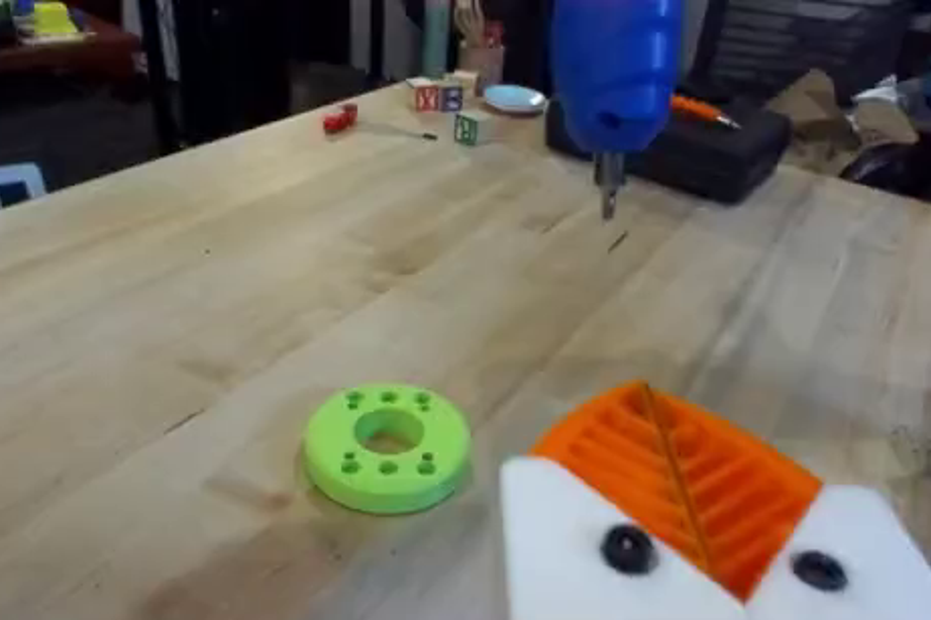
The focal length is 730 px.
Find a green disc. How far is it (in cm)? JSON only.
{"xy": [386, 433], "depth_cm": 41.9}
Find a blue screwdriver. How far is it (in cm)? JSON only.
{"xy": [616, 37], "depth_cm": 23.7}
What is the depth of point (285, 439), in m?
0.416
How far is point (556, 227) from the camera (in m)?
0.677
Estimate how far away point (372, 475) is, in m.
0.373
